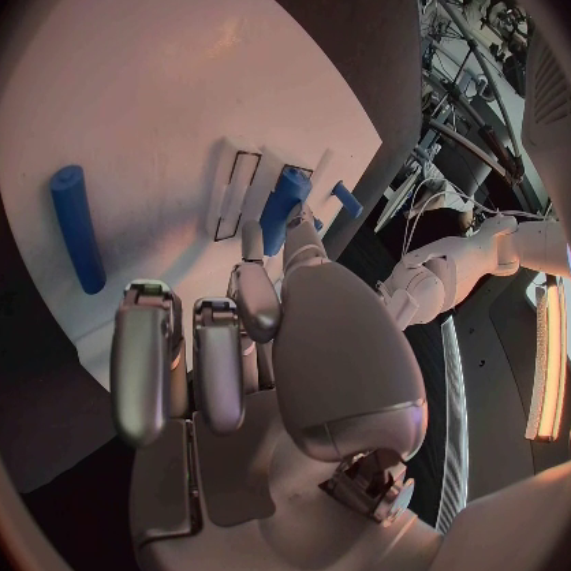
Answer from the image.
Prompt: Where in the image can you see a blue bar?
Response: column 279, row 201

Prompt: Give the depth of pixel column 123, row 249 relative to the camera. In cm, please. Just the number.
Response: 7.8

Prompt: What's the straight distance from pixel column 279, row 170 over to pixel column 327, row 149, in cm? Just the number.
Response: 8.3

